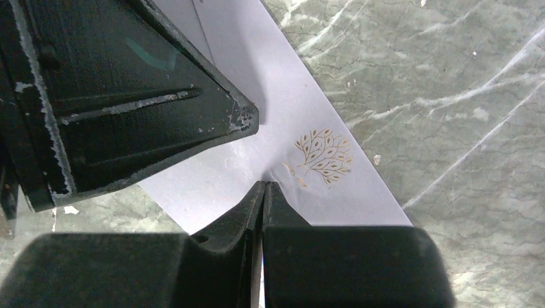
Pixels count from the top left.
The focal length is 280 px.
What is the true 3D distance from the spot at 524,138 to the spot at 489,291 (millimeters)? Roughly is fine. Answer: 104 millimetres
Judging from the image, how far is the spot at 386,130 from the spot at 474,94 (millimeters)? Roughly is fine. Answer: 45 millimetres
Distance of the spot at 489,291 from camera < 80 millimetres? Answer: no
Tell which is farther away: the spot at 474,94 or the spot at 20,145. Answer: the spot at 474,94
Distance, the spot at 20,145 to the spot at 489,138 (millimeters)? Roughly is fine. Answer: 186 millimetres
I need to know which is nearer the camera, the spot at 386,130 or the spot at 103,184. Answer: the spot at 103,184
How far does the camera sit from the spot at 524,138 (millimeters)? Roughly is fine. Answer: 142 millimetres
